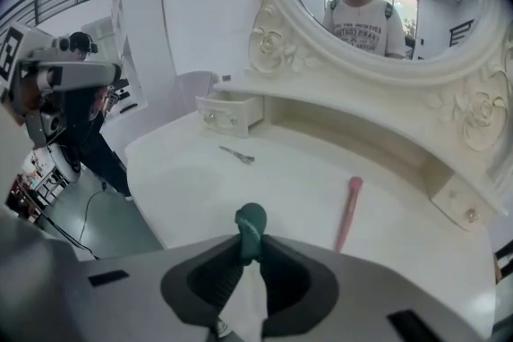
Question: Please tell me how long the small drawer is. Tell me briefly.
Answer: 15.1 centimeters or so.

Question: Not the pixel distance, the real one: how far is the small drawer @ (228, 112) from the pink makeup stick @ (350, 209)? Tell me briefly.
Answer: Estimated: 26.5 centimeters.

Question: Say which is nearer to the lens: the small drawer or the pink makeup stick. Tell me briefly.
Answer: That's the pink makeup stick.

